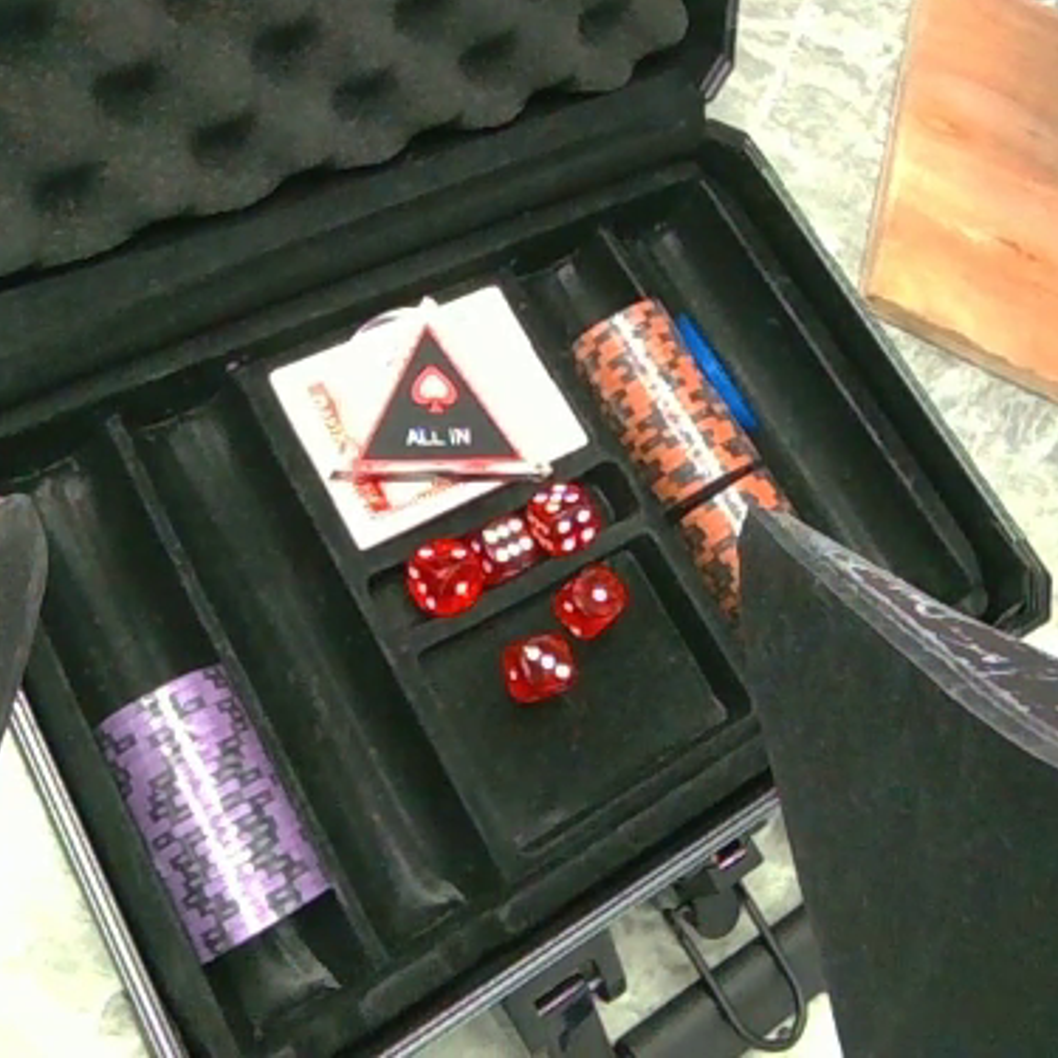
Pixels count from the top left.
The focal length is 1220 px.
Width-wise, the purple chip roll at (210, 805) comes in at 3.6 cm.
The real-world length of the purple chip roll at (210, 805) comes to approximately 6.7 cm.
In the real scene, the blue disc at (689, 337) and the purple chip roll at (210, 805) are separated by 23.5 cm, point to point.
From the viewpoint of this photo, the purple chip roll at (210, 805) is 31.8 cm away.
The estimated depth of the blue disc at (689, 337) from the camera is 44.4 cm.
